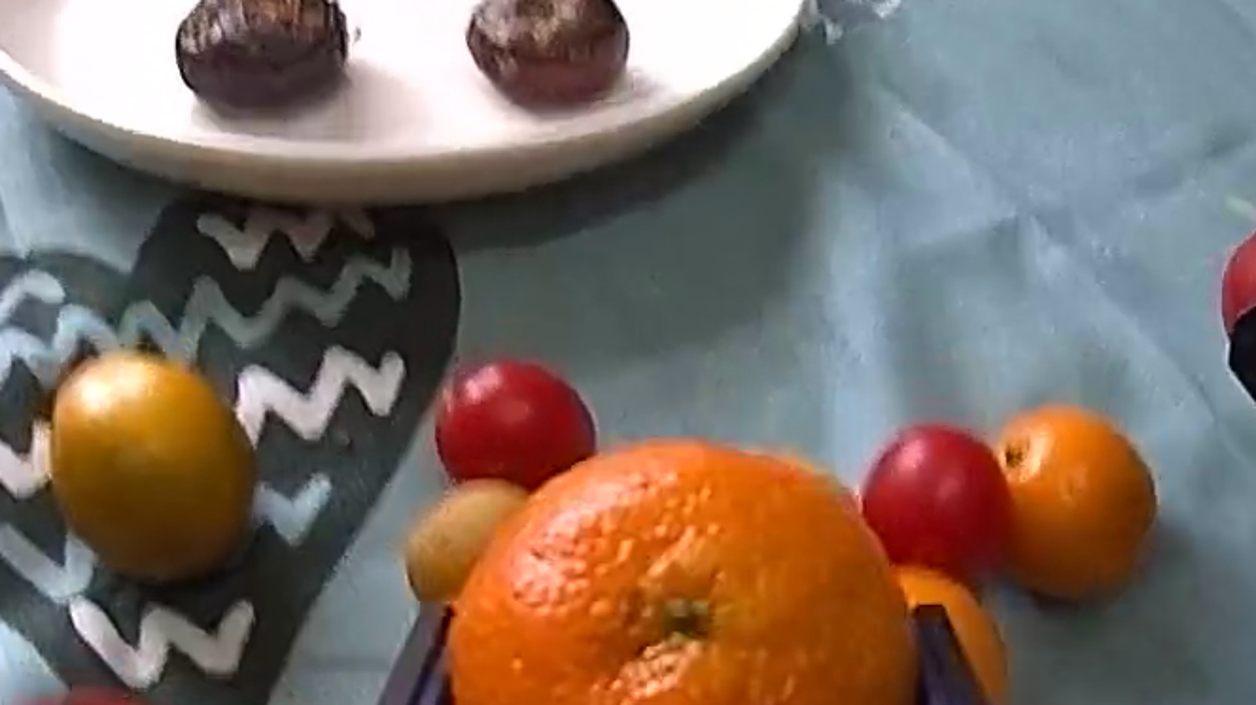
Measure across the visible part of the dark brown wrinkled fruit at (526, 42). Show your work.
Actual size ≈ 4.2 cm
Edges: (468, 42), (627, 42)
Size in pixels = 627 - 468 = 159 px
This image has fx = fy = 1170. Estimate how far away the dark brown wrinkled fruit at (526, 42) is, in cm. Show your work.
Distance from the camera = focal length · actual size / size in pixels = 1170 · 4.2 / 159 = 30.9 cm
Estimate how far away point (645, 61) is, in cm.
32.6
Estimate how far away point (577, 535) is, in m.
0.102
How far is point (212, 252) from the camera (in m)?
0.251
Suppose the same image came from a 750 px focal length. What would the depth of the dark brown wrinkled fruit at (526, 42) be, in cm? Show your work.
Distance from the camera = focal length · actual size / size in pixels = 750 · 4.2 / 159 = 19.8 cm
